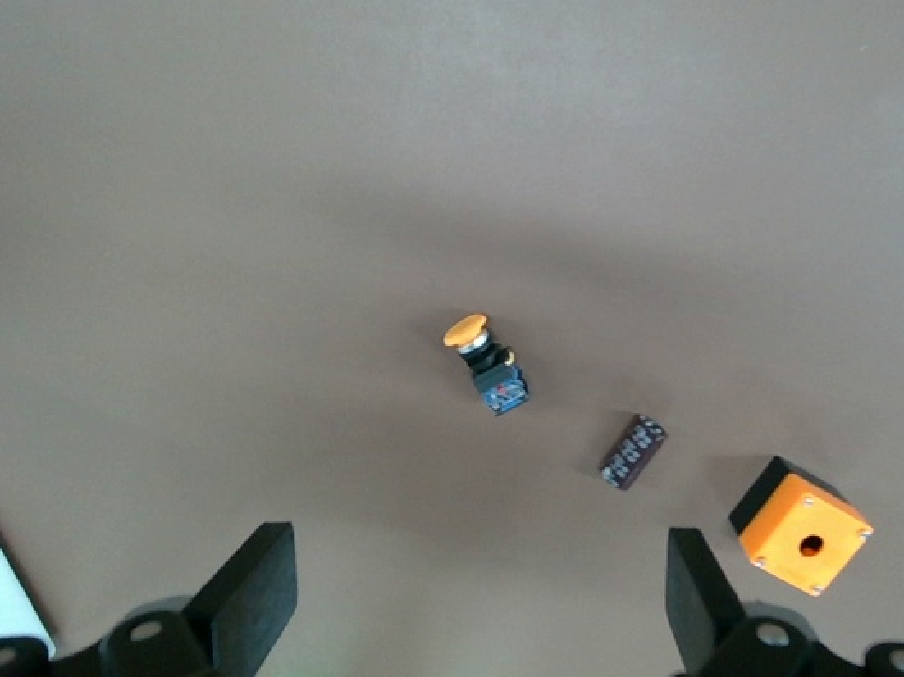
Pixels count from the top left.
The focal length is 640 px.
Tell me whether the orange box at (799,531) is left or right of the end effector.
Right.
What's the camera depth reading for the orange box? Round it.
52 cm.
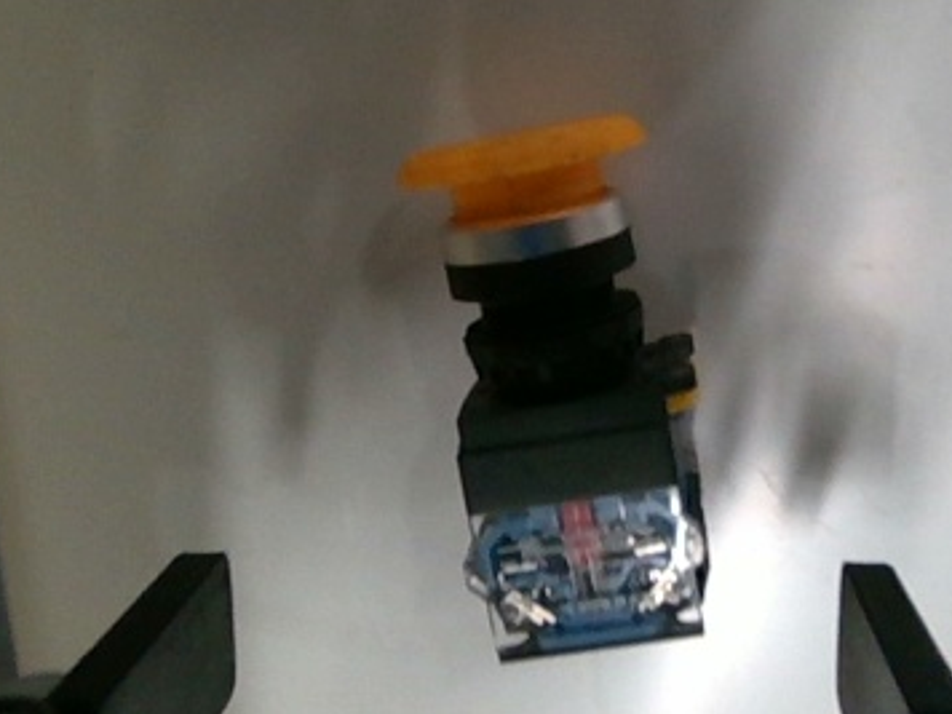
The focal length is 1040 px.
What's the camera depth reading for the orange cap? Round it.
15 cm.
